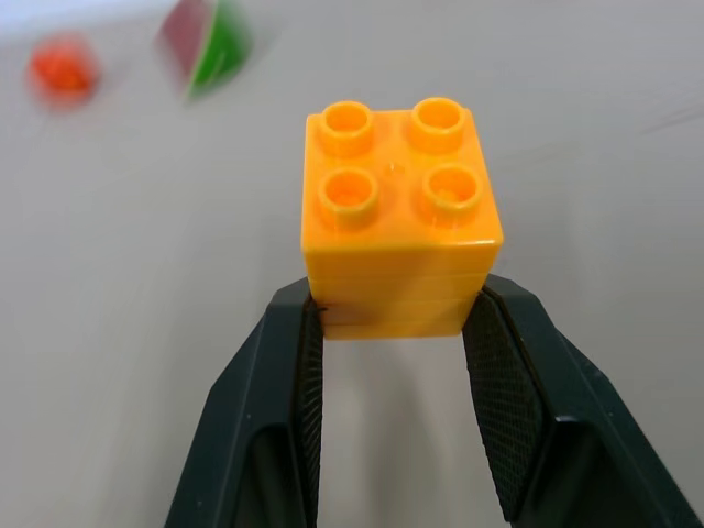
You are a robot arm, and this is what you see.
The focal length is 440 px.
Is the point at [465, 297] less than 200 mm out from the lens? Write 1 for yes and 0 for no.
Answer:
1
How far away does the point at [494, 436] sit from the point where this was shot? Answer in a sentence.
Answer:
Seen from the camera, the point at [494, 436] lies at a depth of 73 mm.
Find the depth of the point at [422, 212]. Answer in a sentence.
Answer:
The point at [422, 212] sits 74 mm from the camera.
